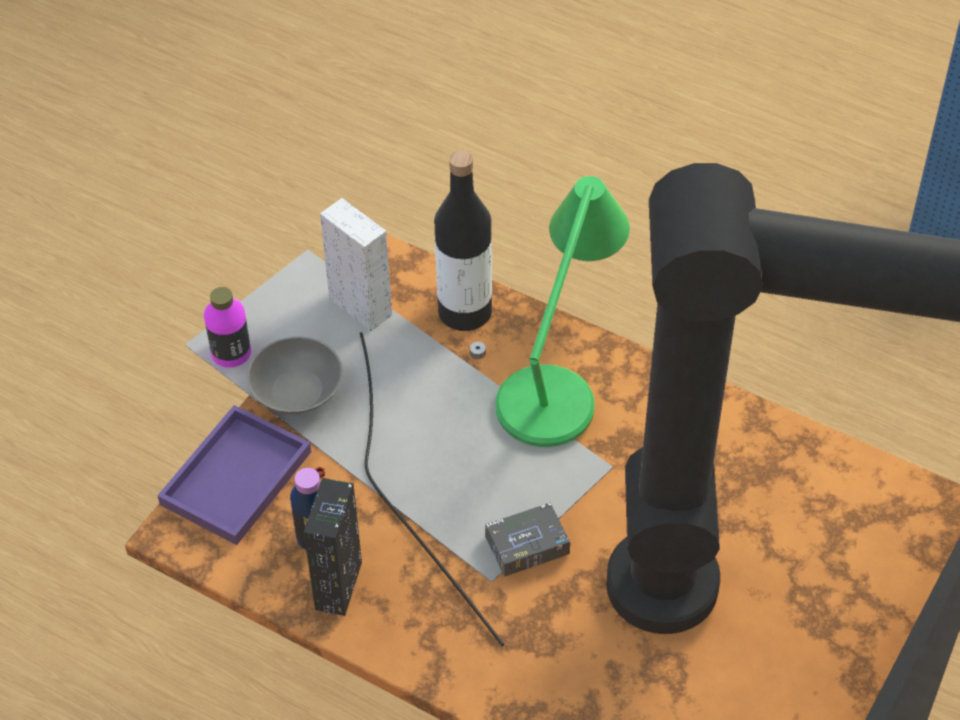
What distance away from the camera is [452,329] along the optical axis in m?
2.680

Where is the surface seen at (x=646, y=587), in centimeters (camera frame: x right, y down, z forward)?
(20.3, 27.8, 235.5)

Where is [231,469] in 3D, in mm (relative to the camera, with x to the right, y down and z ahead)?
(-326, 144, 2532)

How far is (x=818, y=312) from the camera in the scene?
366.9 centimetres

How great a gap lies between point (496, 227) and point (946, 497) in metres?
1.503

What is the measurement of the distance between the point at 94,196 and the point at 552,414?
1631 millimetres

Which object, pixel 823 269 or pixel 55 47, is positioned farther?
pixel 55 47

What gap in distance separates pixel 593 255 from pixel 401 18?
1761mm

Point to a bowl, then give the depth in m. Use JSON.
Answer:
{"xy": [295, 375], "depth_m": 2.624}

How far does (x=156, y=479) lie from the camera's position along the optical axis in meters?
3.445

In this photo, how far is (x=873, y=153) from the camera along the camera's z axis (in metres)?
3.930

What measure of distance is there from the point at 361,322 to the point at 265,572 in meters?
0.417

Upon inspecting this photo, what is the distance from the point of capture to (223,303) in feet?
8.377

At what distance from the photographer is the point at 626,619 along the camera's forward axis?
7.802 ft

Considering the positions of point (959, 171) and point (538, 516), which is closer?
point (538, 516)

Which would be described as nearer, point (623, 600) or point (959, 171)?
point (623, 600)

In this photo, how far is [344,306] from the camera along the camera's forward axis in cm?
269.2

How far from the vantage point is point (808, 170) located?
390.2 centimetres
